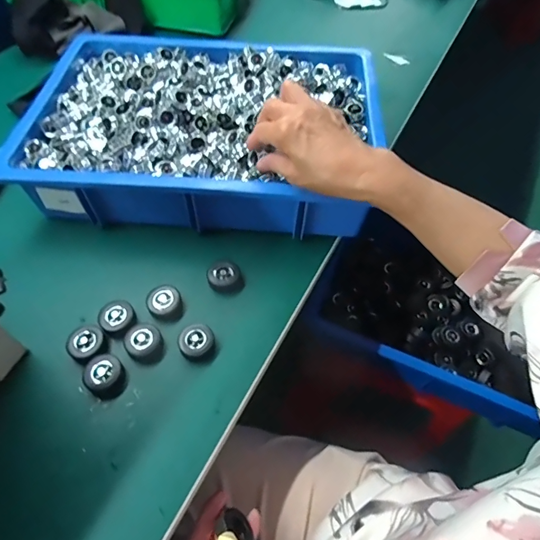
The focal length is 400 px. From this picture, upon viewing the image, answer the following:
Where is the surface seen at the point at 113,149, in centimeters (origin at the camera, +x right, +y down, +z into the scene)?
(-18.6, -14.3, 46.7)

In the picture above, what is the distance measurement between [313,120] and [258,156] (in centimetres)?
9.0

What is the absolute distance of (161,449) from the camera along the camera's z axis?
0.372m

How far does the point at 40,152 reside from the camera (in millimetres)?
464

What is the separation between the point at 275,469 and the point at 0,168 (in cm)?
47.8

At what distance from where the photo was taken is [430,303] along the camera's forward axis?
740 millimetres

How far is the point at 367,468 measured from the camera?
492mm

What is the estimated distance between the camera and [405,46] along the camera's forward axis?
76.3cm

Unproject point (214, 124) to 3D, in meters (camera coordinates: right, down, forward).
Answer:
(-0.069, -0.181, 0.494)

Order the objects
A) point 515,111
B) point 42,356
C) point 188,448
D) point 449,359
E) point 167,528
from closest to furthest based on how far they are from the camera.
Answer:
point 167,528 < point 188,448 < point 42,356 < point 449,359 < point 515,111

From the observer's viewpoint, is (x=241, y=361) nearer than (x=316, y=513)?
Yes

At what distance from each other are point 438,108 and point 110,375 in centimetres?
180.6

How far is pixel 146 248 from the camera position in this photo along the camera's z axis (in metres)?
0.495

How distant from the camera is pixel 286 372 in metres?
1.054

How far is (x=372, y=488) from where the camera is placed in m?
0.459

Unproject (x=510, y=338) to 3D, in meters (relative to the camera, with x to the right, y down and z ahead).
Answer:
(0.233, 0.066, 0.398)

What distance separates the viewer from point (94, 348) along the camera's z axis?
409mm

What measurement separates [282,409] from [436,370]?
52.8 centimetres

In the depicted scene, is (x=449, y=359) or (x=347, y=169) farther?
(x=449, y=359)

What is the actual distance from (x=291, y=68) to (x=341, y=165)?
215mm

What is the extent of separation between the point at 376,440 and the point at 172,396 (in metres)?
0.780

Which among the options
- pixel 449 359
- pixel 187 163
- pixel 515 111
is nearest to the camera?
pixel 187 163

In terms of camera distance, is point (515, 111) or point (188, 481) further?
point (515, 111)
